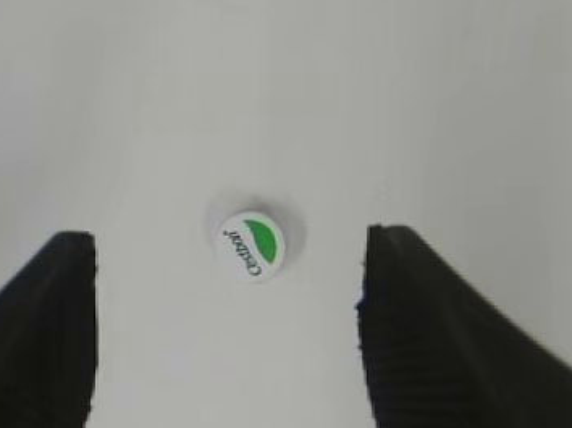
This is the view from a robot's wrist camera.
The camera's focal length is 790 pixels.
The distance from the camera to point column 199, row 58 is 35cm.
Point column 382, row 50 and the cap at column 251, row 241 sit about 10cm from each other.
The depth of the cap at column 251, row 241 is 34cm.
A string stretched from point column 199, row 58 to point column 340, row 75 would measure 6cm.
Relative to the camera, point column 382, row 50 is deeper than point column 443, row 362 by 26cm.
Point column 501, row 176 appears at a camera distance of 35cm.
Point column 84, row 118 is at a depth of 35cm.
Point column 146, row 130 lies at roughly 35cm from the camera.
